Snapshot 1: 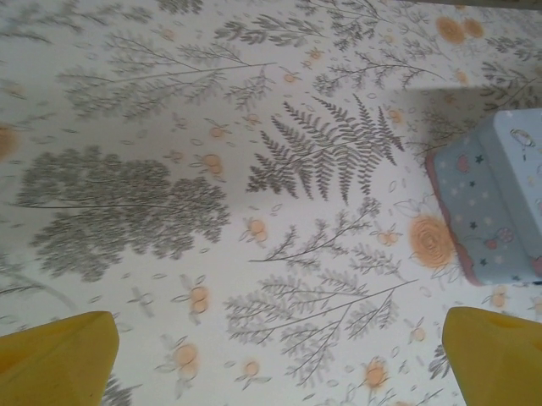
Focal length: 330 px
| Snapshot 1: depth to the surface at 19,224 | 19.8 centimetres |
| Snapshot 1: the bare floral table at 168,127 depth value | 24.6 centimetres |
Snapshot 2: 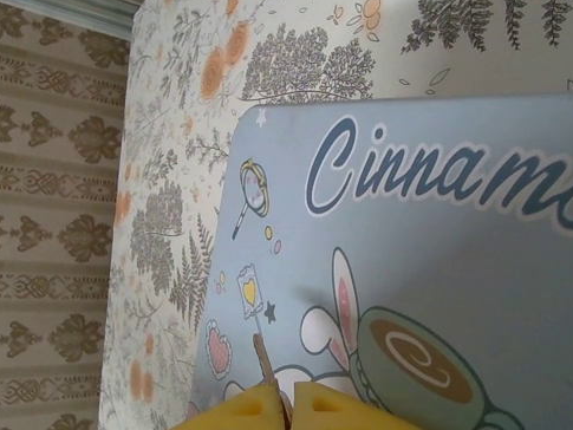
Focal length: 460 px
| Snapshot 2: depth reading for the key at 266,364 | 12.1 centimetres |
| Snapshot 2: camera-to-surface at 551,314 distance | 6.6 centimetres |
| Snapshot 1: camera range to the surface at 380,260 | 26.2 centimetres |
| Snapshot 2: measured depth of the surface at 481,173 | 7.8 centimetres |
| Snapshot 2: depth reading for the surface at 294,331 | 11.4 centimetres |
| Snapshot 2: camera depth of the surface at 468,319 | 7.6 centimetres |
